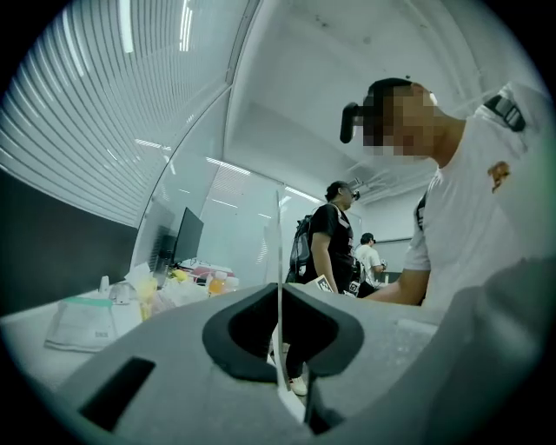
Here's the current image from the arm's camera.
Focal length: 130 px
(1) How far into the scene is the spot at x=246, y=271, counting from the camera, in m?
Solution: 1.87 m.
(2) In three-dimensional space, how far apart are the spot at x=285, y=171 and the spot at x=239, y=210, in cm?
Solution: 117 cm.
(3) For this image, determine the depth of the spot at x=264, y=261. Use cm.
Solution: 202 cm.
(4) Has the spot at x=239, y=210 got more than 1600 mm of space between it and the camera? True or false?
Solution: True.
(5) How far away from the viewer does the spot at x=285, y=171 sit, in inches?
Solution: 96 in.
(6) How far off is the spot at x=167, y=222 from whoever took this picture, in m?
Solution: 0.80 m.
